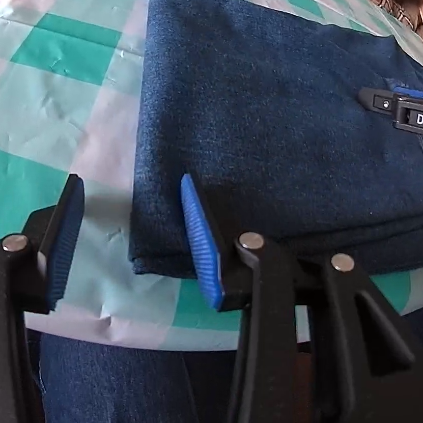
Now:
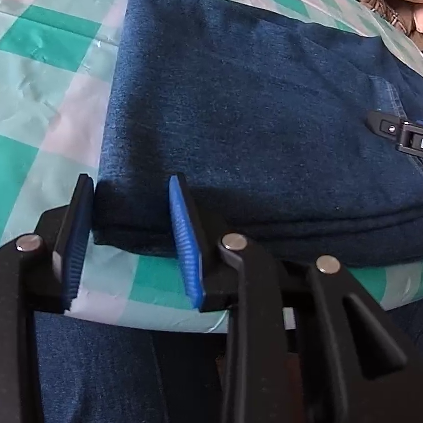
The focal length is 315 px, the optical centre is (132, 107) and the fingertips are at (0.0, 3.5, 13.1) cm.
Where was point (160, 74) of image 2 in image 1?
[191, 87]
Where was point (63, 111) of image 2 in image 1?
[91, 131]
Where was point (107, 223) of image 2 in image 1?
[148, 252]
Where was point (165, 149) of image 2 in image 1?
[200, 171]
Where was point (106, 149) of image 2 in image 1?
[140, 172]
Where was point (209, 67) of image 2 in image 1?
[240, 75]
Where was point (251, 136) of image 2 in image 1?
[283, 149]
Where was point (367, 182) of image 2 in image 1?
[393, 188]
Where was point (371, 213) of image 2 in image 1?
[400, 216]
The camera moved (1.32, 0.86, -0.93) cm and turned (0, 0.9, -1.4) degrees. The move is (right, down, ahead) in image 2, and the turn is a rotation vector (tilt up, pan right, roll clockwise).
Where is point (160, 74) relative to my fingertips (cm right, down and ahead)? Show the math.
Same point in image 1: (191, 87)
Lens distortion: small
Corrected for the turn = (191, 87) rotated by (0, -0.9, 1.4) degrees = (186, 88)
Shift in x = 186 − 160 = 26 px
Pixels from centre = 186 − 132 = 54 px
Depth = (focal length × move right − pixels from centre × move ahead) ÷ shift = (315 × 1.32 − 54 × (-0.93)) ÷ 26 = (415.8 − (-50.22)) ÷ 26 = 466.02 ÷ 26 = 17.9 cm
Right of the camera = (x − centre x) × depth ÷ focal length = (160 − 132) × 17.9 ÷ 315 = 1.6 cm
Down from the camera = (y − centre y) × depth ÷ focal length = (74 − 107) × 17.9 ÷ 315 = -1.9 cm
From the fingertips = (right, down, depth) − fingertips = (1.6, -1.9, 17.9) − (0.0, 3.5, 13.1) = (1.6, -5.4, 4.8) cm
Between the fingers? no
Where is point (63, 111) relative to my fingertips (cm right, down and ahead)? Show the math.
Same point in image 1: (91, 131)
Lens distortion: too large to triangulate
Estimated depth ≈ 16.3 cm
Right of the camera = (x − centre x) × depth ÷ focal length = (63 − 132) × 16.3 ÷ 315 = -3.6 cm
Down from the camera = (y − centre y) × depth ÷ focal length = (111 − 107) × 16.3 ÷ 315 = 0.2 cm
From the fingertips = (right, down, depth) − fingertips = (-3.6, 0.2, 16.3) − (0.0, 3.5, 13.1) = (-3.6, -3.3, 3.2) cm
Between the fingers? no
